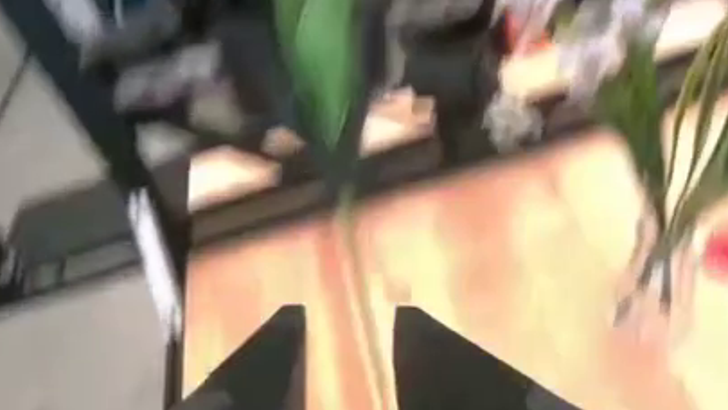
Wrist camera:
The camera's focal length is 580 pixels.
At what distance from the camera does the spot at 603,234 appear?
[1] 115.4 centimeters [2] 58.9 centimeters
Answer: 2
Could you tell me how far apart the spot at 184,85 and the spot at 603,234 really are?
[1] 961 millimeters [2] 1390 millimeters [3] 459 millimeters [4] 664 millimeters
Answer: 3
